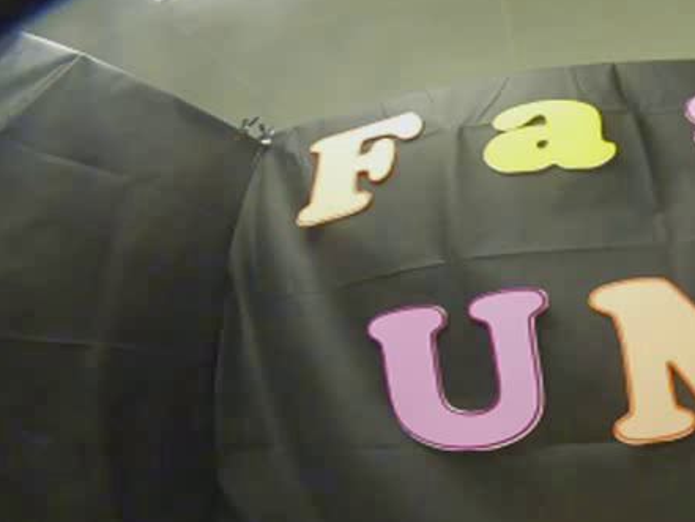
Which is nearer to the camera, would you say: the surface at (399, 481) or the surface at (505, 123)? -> the surface at (399, 481)
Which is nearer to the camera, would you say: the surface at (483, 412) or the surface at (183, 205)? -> the surface at (483, 412)
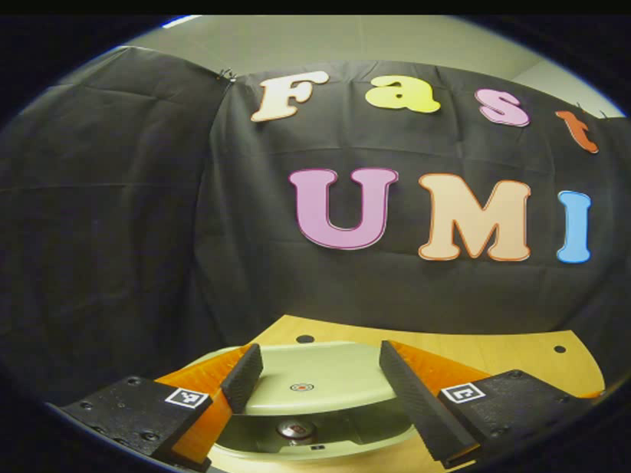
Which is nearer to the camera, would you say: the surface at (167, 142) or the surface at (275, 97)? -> the surface at (167, 142)
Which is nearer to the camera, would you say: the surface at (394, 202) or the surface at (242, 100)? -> the surface at (394, 202)
